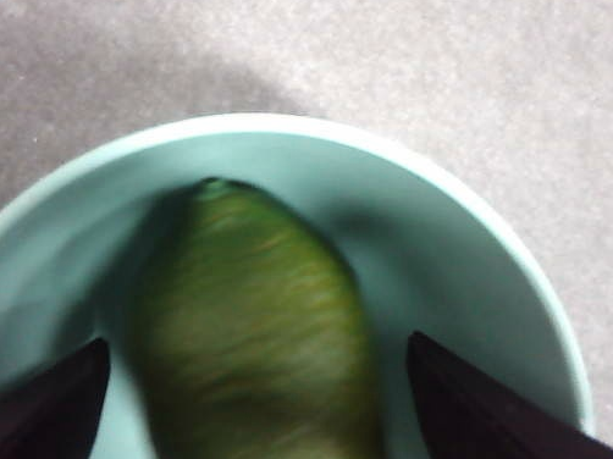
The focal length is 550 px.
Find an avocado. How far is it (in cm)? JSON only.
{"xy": [253, 358], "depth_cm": 10.0}
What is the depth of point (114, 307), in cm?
13.7
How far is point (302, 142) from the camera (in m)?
0.098
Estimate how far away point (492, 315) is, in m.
0.113
